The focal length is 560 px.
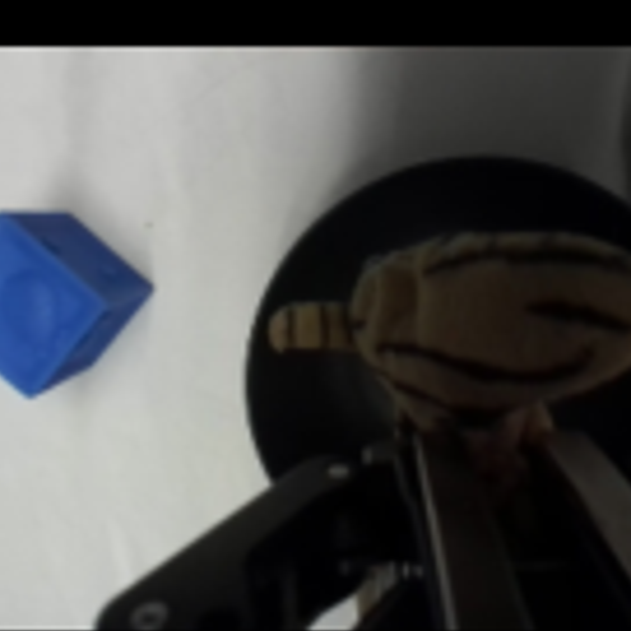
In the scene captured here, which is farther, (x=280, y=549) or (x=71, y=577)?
(x=71, y=577)

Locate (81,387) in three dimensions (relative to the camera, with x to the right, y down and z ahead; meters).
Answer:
(-0.120, 0.037, 0.293)

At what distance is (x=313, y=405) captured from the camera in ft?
0.843

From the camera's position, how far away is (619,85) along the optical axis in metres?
0.249

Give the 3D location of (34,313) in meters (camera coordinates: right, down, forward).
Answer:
(-0.116, -0.001, 0.239)

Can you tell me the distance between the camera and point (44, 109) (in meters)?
0.274

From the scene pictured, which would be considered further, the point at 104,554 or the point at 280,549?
the point at 104,554

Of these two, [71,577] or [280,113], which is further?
[71,577]

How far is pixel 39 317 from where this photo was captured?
0.783 ft

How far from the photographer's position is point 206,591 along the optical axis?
0.080 meters

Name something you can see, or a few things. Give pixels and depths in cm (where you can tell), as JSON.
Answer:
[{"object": "tiger", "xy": [508, 322]}, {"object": "glossy black bowl", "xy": [294, 401], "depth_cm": 24.6}]

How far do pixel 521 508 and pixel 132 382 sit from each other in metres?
0.225

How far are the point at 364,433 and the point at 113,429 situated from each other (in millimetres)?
131

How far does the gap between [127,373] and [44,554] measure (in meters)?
0.117

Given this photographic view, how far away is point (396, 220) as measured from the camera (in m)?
0.244

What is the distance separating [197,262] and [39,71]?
11.1 cm

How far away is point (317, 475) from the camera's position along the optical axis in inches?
4.27

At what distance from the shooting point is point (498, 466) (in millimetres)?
111
